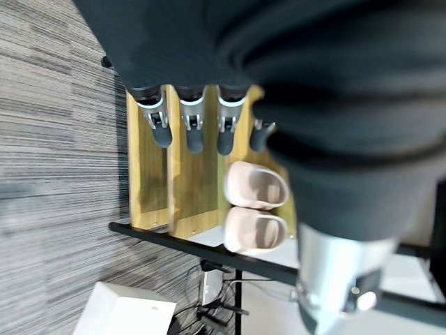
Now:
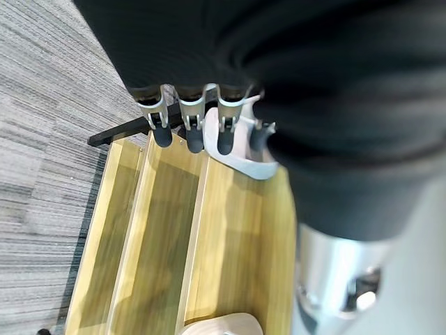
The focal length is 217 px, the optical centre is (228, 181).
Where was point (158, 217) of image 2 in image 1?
hidden
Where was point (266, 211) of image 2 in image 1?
hidden
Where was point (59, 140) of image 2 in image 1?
[79, 65]
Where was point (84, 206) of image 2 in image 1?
[115, 126]
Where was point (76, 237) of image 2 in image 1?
[116, 153]
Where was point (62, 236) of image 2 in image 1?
[105, 152]
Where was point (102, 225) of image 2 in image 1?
[138, 137]
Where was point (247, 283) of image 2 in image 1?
[263, 158]
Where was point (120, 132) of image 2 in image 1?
hidden
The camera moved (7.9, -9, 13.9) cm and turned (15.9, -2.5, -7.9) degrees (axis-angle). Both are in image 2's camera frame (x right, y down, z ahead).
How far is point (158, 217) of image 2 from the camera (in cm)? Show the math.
In image 1: hidden, so can't triangulate
Estimated depth ≈ 46.6 cm
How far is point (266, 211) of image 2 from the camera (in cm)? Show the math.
In image 1: hidden, so can't triangulate
Estimated depth ≈ 48.4 cm
